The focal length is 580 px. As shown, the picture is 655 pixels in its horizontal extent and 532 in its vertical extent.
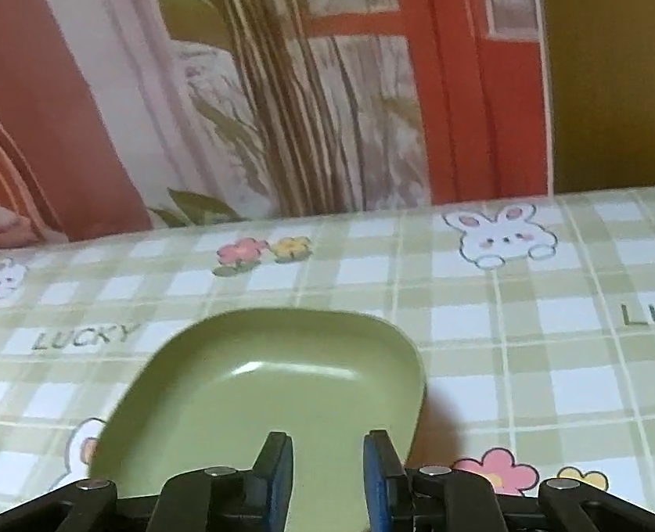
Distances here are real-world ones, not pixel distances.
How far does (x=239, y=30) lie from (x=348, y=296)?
0.243 meters

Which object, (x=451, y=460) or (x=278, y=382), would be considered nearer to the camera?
(x=451, y=460)

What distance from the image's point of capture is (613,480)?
233 mm

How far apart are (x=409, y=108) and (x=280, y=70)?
11.5 centimetres

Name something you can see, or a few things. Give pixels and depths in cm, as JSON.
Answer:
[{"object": "green square plate", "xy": [268, 409], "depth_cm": 30.3}]

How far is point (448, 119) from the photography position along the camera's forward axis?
19.33 inches

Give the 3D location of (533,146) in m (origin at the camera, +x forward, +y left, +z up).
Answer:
(0.496, -0.184, 0.109)

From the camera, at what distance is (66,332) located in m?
0.436

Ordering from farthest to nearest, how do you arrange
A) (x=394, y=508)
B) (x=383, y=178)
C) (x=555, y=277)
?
(x=383, y=178)
(x=555, y=277)
(x=394, y=508)

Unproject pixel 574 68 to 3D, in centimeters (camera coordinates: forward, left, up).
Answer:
(45.3, -21.1, 17.4)

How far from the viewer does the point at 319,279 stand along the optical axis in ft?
1.419

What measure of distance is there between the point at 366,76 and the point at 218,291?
217mm

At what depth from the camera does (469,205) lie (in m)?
0.500

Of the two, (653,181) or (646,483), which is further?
(653,181)

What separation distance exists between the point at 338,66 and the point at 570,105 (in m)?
0.207

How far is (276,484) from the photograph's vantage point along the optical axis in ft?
0.318

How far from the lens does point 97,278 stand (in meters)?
0.499

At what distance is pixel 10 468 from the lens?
1.057 ft
